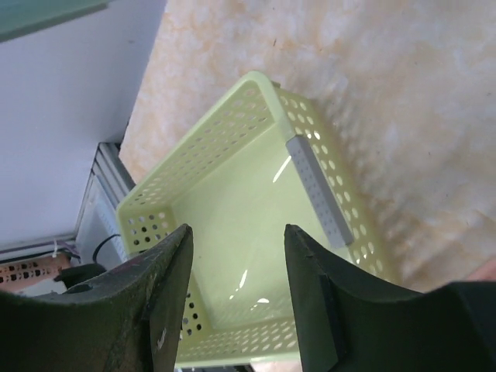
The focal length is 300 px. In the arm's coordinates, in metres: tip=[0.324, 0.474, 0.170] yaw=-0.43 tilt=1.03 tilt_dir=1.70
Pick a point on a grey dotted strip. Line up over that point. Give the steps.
Grey dotted strip: at (338, 232)
Spot straight below the gripper: (346, 207)
Error right in the picture ≈ 0.018 m, after correcting for the viewing angle (in raw pixels, the point is left of the landing spot)
Error up in the picture ≈ -0.010 m
Picture right, in the arm's axes = (cos(yaw), sin(yaw)) = (cos(-0.43), sin(-0.43)) = (0.909, -0.417)
Picture up, in the arm's axes = (-sin(yaw), cos(yaw)) = (0.417, 0.909)
Move = error right × picture right + error up × picture up = 0.018 × (0.909, -0.417) + (-0.010) × (0.417, 0.909) = (0.012, -0.017) m
Goal = tip + move = (0.324, 0.474) + (0.012, -0.017) = (0.336, 0.457) m
Distance to move = √(0.012² + (-0.017)²) = 0.021 m
Lined up before moving (within 0.02 m)? 0.021 ≥ 0.02, so no
